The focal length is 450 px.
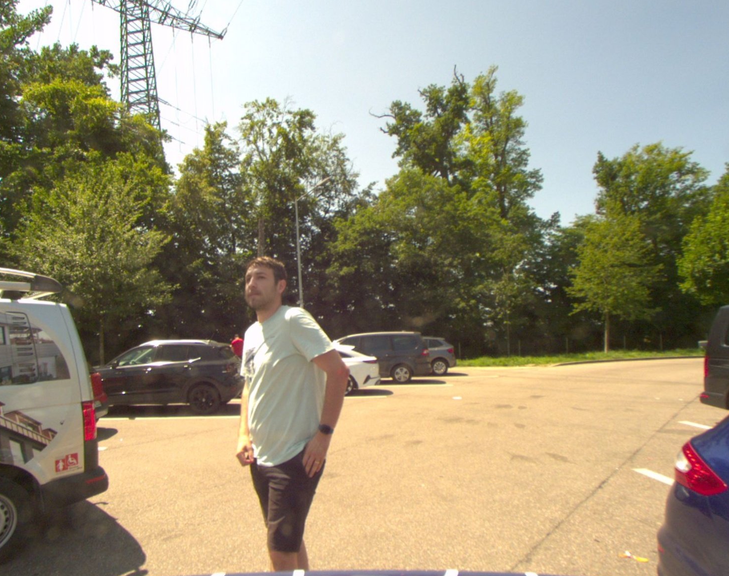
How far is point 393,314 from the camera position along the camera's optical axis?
96.8 ft

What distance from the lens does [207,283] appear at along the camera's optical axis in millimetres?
22287

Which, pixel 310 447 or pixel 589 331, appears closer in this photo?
pixel 310 447

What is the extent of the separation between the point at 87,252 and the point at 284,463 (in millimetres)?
17323

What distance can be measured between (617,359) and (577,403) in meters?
15.4

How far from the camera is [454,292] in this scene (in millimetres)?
27677

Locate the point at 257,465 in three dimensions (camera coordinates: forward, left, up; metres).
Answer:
(1.90, 0.49, -0.79)

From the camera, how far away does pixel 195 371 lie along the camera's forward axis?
8.93 m

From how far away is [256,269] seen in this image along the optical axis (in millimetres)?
28001

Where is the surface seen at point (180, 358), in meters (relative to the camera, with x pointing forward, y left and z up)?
(10.17, 4.43, -1.65)

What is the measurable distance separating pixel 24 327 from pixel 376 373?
975 cm

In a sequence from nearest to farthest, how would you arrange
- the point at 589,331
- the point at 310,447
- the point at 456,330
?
the point at 310,447
the point at 456,330
the point at 589,331

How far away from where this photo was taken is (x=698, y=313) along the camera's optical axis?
42.9 meters

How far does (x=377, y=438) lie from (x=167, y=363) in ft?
15.7

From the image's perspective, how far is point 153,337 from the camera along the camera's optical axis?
20977 millimetres

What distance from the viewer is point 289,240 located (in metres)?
31.2

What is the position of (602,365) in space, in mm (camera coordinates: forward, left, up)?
(22353, -10693, -3707)

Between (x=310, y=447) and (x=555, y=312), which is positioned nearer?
(x=310, y=447)

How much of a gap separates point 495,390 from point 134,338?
16.4m

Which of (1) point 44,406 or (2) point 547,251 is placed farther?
(2) point 547,251

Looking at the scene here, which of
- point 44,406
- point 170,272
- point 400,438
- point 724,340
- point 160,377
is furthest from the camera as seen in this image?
point 170,272

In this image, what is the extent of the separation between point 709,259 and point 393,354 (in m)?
22.5

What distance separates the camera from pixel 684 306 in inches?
1608
